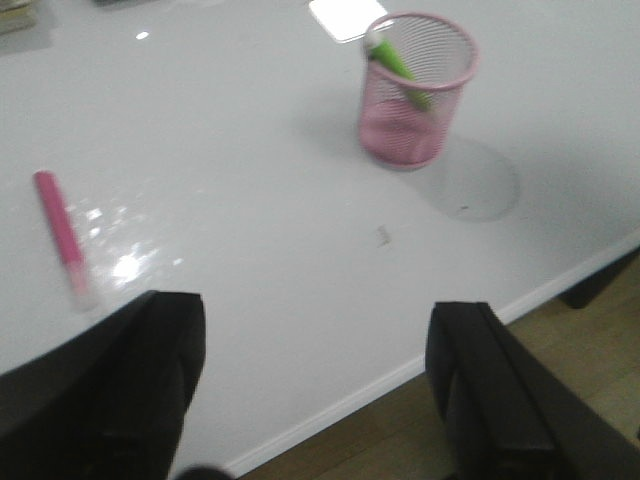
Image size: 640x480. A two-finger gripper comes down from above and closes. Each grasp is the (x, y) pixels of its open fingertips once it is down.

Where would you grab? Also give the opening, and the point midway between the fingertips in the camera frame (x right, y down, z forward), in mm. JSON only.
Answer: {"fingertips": [[38, 228], [84, 211]], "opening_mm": 35, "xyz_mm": [-202, 2, 385]}

